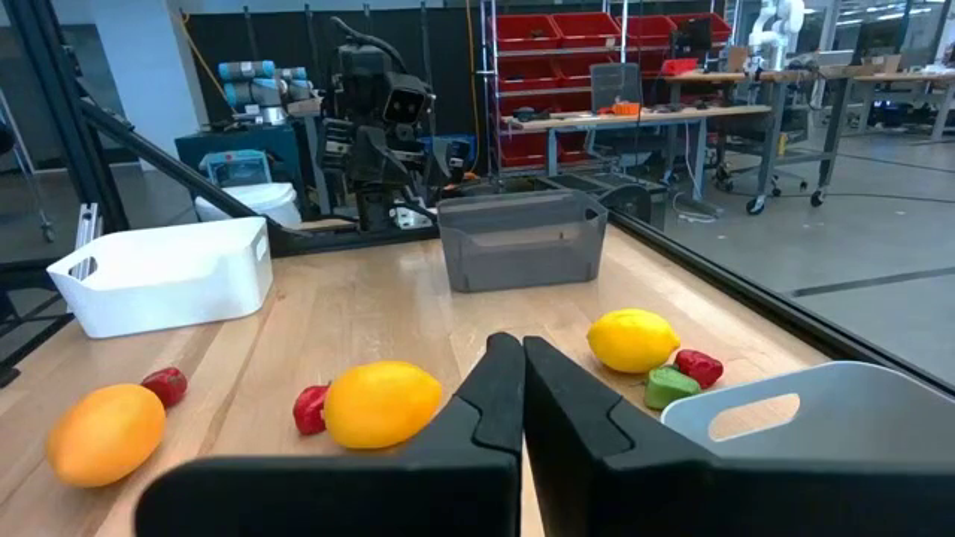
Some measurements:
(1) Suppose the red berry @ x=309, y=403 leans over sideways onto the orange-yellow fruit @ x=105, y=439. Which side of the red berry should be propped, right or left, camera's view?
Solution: Left
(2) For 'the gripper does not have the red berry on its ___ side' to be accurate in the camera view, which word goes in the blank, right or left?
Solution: Right
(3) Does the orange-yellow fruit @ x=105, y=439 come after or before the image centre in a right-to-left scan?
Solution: After
